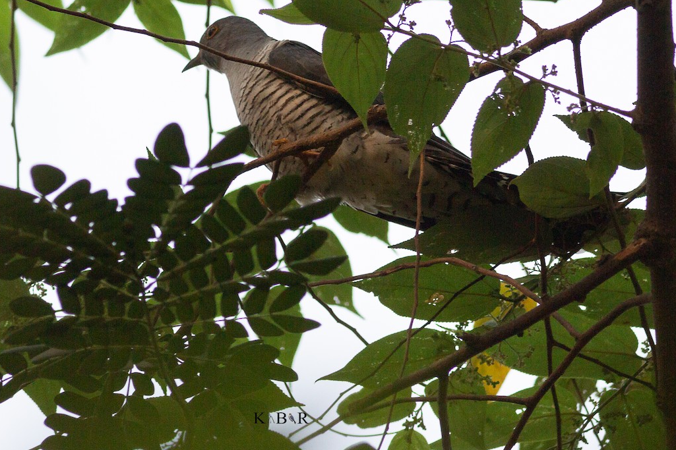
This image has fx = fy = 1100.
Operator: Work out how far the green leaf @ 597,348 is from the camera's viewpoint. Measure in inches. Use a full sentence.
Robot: The camera is separated from the green leaf @ 597,348 by 32.2 inches.
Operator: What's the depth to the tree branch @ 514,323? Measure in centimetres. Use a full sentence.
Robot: Measured from the camera, the tree branch @ 514,323 is 65.1 centimetres away.
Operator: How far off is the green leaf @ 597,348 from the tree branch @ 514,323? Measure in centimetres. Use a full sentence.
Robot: The vector from the tree branch @ 514,323 to the green leaf @ 597,348 has a length of 19.9 centimetres.
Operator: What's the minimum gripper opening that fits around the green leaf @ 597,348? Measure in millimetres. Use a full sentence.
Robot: To fit around the green leaf @ 597,348, the fingers should spread 49 millimetres.
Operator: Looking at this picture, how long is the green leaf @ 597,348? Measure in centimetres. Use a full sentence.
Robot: The span of the green leaf @ 597,348 along its longest direction is 10.9 centimetres.
